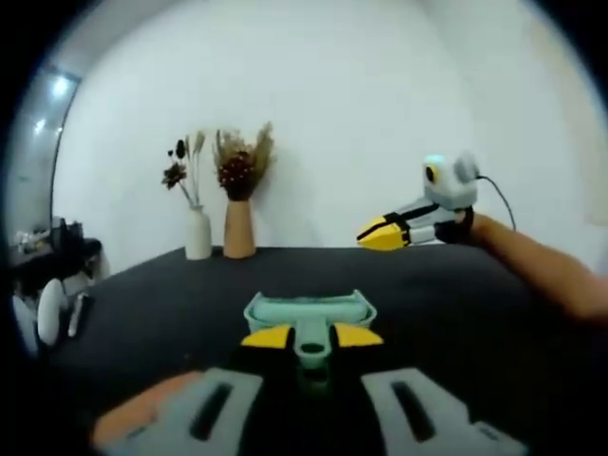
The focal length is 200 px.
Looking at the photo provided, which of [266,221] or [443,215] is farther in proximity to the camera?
[266,221]

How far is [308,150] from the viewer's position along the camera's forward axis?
23.31 inches

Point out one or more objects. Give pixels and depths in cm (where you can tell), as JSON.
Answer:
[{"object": "pale green dustpan", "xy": [309, 314]}, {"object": "white wall", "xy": [380, 104], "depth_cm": 57.6}, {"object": "black tabletop", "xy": [456, 294], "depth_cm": 24.7}, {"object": "white vase", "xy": [197, 233], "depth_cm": 43.9}, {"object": "bare forearm", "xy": [541, 271]}]

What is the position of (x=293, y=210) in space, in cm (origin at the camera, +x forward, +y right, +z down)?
(61.7, -6.5, -6.2)

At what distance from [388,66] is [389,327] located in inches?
33.95

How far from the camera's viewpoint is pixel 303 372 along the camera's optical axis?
78mm

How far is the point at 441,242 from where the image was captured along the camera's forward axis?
0.666 m

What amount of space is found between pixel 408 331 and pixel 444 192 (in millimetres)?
173

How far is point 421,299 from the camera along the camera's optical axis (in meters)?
0.252

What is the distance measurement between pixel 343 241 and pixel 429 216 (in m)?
0.418

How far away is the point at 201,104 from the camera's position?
0.547 m

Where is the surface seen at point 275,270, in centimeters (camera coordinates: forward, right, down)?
(39.8, -8.0, 8.2)

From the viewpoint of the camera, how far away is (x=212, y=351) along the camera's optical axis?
0.472 feet

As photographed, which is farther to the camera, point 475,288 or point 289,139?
point 289,139

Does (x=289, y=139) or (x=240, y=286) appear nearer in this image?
(x=240, y=286)

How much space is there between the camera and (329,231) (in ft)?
2.068

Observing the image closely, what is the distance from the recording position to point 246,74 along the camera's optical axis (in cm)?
53.9

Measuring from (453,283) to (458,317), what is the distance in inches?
5.07
